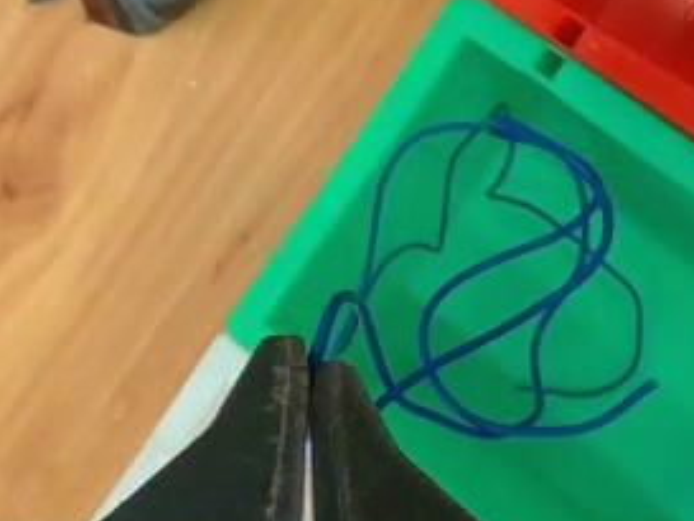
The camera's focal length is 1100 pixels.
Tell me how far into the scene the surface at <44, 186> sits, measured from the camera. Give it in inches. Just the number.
18.2
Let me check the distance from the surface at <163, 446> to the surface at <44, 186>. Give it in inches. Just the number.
6.7
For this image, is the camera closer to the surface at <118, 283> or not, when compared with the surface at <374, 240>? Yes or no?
no
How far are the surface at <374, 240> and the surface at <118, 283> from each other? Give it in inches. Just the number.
5.7
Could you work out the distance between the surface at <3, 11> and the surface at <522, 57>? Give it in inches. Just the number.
10.9
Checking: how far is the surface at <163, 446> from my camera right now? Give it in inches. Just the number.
13.1
